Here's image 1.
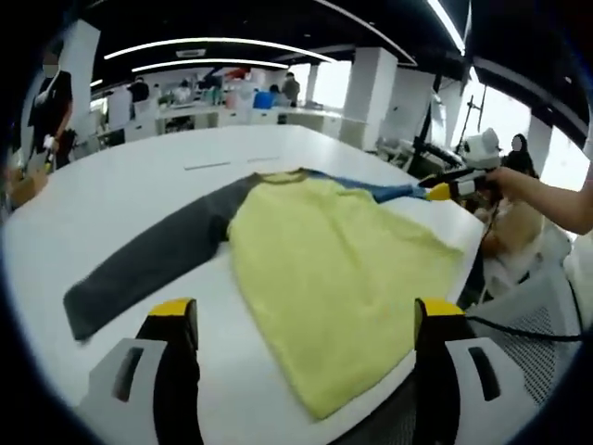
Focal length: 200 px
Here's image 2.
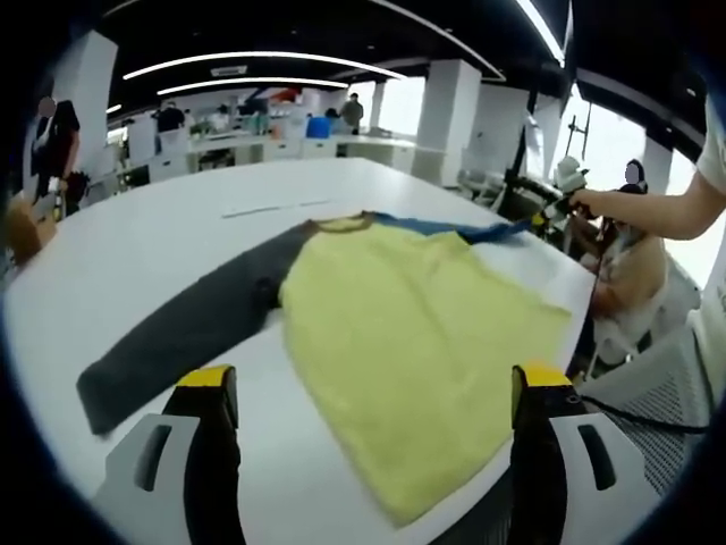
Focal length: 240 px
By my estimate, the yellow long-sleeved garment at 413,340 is 23.7cm from the camera.
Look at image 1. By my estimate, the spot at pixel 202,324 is 15.3cm from the camera.
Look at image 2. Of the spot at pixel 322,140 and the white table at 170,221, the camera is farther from the spot at pixel 322,140.
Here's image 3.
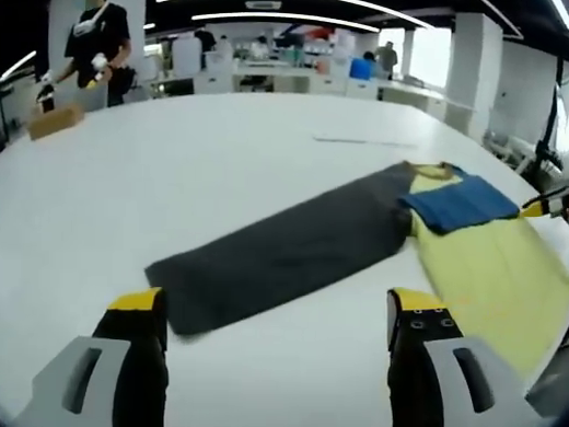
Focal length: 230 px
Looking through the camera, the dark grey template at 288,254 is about 22.9cm away.
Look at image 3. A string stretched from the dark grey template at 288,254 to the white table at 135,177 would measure 28.8cm.
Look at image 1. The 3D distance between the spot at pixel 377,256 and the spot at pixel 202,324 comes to 24.5cm.
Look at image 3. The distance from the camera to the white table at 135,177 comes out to 32.8cm.
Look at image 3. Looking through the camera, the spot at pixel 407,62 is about 447.2cm away.
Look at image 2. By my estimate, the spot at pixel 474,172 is 303.2cm from the camera.
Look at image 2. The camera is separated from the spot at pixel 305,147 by 216.7cm.
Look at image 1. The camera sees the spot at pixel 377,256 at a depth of 27.5cm.
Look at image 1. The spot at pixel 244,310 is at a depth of 17.8cm.
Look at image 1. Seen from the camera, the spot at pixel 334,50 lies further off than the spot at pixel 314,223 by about 360.2cm.
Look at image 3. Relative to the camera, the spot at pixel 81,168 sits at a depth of 35.1cm.
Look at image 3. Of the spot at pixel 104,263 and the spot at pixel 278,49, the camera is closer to the spot at pixel 104,263.
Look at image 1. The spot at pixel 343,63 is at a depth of 418.4cm.
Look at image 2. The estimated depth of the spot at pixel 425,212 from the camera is 57.6cm.
